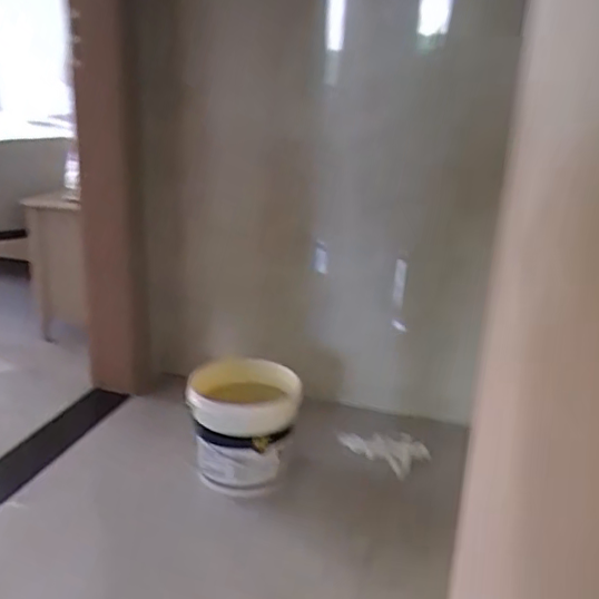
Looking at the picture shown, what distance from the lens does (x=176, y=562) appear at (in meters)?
1.415

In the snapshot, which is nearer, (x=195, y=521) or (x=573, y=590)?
(x=573, y=590)

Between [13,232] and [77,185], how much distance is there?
0.388 meters

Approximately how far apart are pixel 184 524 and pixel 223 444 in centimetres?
19.6

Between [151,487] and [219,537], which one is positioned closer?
[219,537]

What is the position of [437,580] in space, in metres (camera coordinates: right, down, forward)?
(0.255, 0.521, 1.224)

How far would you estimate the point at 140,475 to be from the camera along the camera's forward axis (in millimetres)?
1666

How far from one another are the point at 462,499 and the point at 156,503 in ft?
3.444

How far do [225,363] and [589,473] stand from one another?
3.793 ft

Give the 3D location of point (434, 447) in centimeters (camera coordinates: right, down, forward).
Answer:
(35.9, 39.2, 175.5)

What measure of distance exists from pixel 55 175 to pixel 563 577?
6.241 ft

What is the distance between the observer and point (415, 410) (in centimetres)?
193.3

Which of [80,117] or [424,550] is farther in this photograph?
[80,117]

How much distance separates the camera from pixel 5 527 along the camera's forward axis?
5.129 ft

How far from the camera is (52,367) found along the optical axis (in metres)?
2.138

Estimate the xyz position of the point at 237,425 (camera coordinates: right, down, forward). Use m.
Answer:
(-0.137, 0.280, 1.466)

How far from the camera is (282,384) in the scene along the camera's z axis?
5.300 feet

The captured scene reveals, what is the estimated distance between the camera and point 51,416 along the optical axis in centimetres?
204.5

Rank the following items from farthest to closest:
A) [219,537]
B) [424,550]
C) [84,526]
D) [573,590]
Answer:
1. [84,526]
2. [219,537]
3. [424,550]
4. [573,590]

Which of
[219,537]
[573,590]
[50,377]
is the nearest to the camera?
[573,590]

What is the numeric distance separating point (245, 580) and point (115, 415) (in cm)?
72.5

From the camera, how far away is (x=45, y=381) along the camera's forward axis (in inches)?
83.67

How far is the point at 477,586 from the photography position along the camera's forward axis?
28.70 inches
